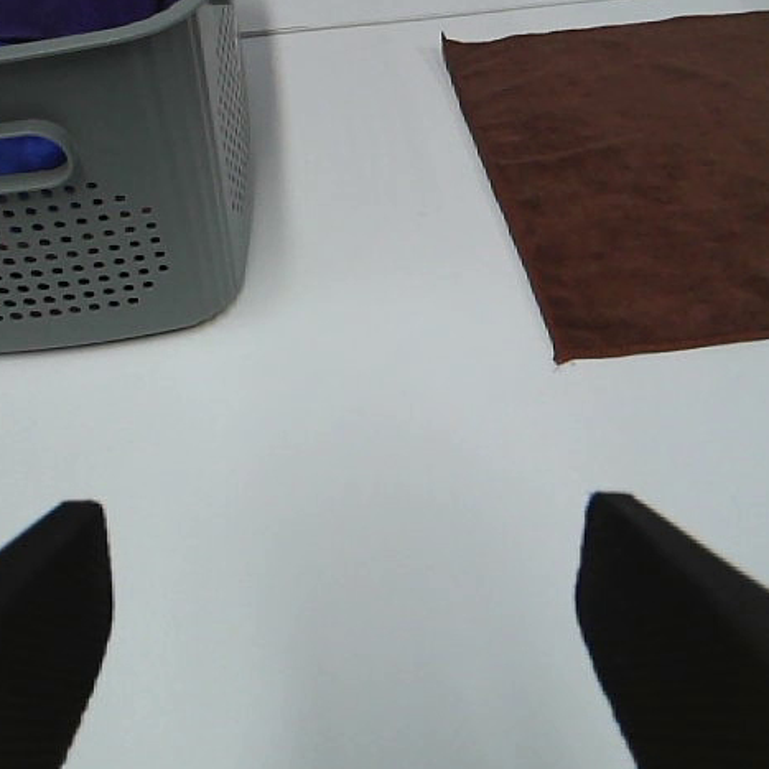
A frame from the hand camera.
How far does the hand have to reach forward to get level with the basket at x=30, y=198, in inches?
11.1 in

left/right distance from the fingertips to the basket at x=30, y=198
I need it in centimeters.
left by 14.1 cm

